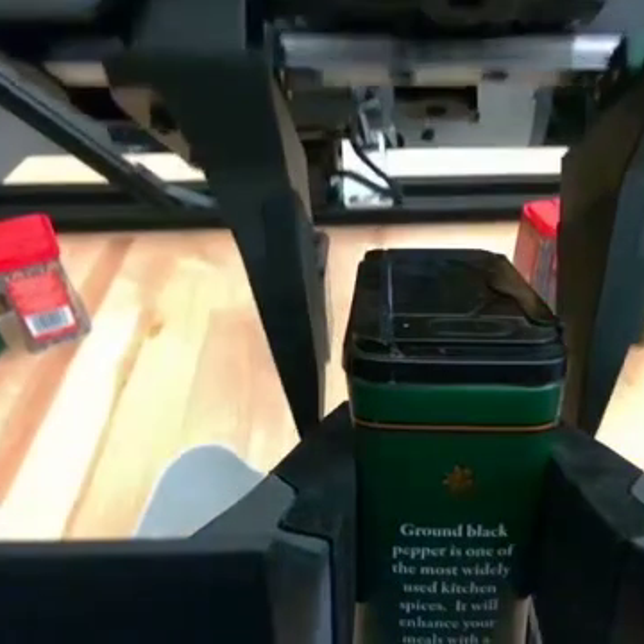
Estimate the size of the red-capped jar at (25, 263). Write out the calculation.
True span ≈ 9.7 cm
Endpoints: (8, 220), (57, 343)
Span in pixels = √((57 - 8)² + (343 - 220)²) = 132 px
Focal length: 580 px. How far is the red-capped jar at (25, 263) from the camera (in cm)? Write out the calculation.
Distance from the camera = focal length × true span / span in pixels = 580 × 9.7 / 132 = 42.6 cm
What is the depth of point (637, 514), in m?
0.064
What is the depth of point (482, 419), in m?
0.079
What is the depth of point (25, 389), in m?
0.412
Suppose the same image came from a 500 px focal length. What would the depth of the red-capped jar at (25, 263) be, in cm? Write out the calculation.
Distance from the camera = focal length × true span / span in pixels = 500 × 9.7 / 132 = 36.7 cm
